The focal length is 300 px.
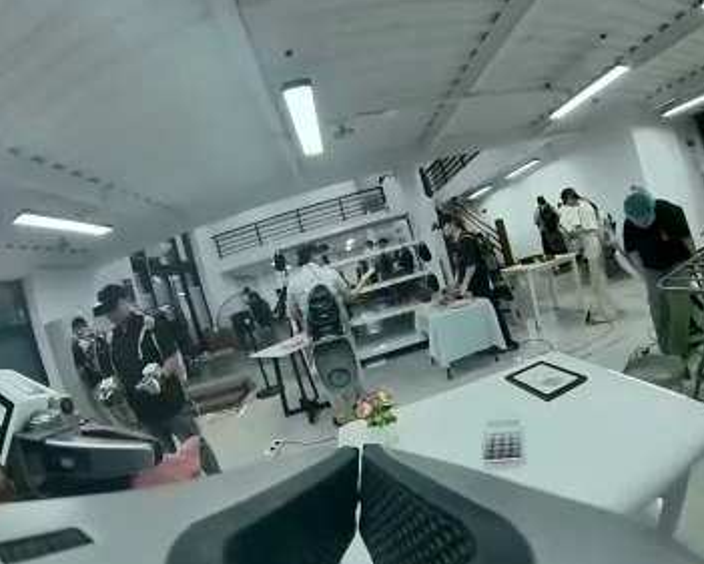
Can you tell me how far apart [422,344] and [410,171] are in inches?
100.59

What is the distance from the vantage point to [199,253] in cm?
481.3

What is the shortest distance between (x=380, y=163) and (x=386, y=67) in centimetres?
197.7

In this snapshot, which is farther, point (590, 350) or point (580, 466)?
point (590, 350)

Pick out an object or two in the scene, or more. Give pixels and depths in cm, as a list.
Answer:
- calculator (502, 444): 56.8 cm

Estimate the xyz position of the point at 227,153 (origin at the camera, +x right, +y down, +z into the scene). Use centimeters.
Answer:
(-135.8, -140.3, 306.9)

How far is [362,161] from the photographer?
4327 millimetres

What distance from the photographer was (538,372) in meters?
0.834

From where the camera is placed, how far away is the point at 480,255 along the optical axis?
9.752ft

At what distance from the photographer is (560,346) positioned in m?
2.583

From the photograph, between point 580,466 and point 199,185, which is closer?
point 580,466

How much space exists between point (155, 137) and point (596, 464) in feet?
10.969

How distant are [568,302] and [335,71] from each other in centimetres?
414.2

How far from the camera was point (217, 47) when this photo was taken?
162.5 centimetres

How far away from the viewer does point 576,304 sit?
355.1 cm

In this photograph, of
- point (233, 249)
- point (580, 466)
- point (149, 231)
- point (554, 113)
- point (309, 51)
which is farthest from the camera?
point (233, 249)

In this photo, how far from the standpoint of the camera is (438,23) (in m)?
1.865

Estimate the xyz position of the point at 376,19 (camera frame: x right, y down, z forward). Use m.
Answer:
(0.143, -1.844, 1.746)
